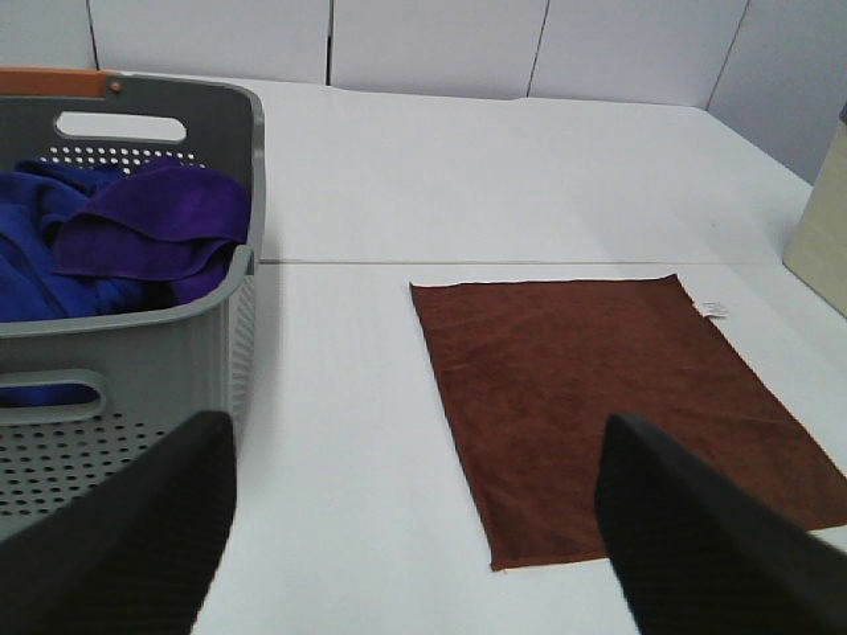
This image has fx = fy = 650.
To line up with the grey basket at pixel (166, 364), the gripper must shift left.
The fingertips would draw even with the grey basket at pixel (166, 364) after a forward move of 9 inches.
